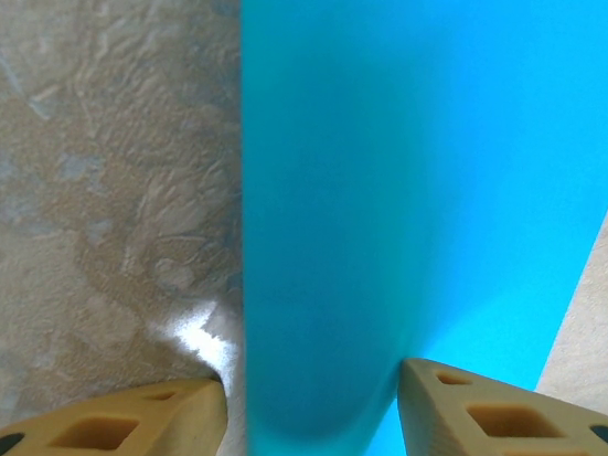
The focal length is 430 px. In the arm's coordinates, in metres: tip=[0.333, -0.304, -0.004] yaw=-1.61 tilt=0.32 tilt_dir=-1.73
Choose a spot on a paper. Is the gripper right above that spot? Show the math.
Paper: at (412, 159)
Going straight down, the gripper lands at: (299, 379)
Error right in the picture ≈ 0.019 m
Error up in the picture ≈ 0.049 m
Picture right, in the arm's axes = (cos(yaw), sin(yaw)) = (cos(-1.61), sin(-1.61)) = (-0.039, -0.999)
Picture up, in the arm's axes = (-sin(yaw), cos(yaw)) = (0.999, -0.039)
Move = error right × picture right + error up × picture up = 0.019 × (-0.039, -0.999) + 0.049 × (0.999, -0.039) = (0.048, -0.021) m
New position = tip + move = (0.333, -0.304) + (0.048, -0.021) = (0.381, -0.325) m
Length of the move = √(0.048² + (-0.021)²) = 0.052 m
Lined up (within 0.02 m)? 0.052 ≥ 0.02, so no
